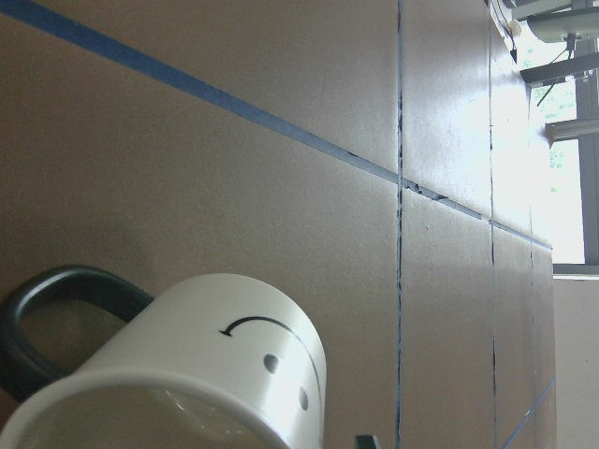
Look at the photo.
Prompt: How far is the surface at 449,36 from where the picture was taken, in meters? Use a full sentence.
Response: The surface at 449,36 sits 0.600 meters from the camera.

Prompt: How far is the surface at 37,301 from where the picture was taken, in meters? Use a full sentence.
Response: The surface at 37,301 sits 0.163 meters from the camera.

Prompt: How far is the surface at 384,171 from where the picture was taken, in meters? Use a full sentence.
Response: The surface at 384,171 sits 0.418 meters from the camera.

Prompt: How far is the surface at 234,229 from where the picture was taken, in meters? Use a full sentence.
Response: The surface at 234,229 sits 0.256 meters from the camera.

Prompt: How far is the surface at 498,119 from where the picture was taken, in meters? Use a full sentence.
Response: The surface at 498,119 sits 0.816 meters from the camera.

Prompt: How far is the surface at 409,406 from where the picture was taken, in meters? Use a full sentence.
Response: The surface at 409,406 sits 0.445 meters from the camera.

